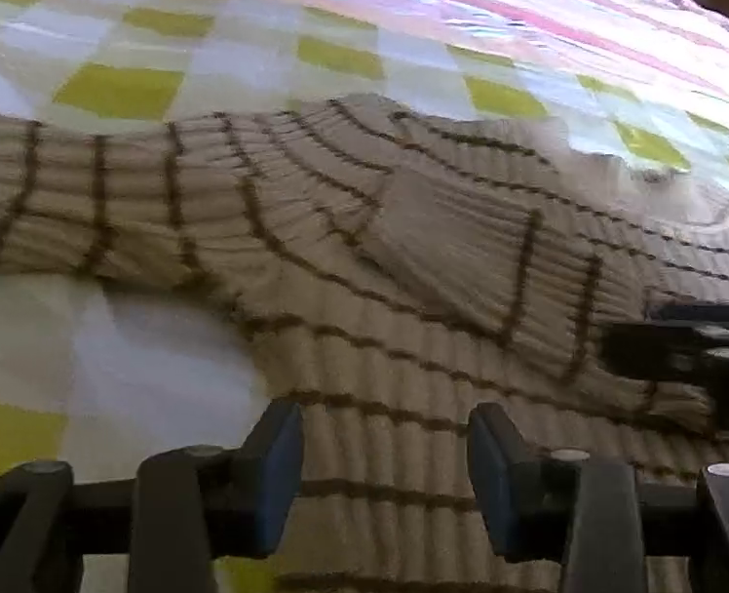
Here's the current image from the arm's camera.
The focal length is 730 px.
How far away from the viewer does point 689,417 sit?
248 mm.
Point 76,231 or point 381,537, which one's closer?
Point 381,537.
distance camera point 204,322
225 mm.
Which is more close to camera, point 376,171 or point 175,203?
Point 175,203.
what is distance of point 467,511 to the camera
198 mm.
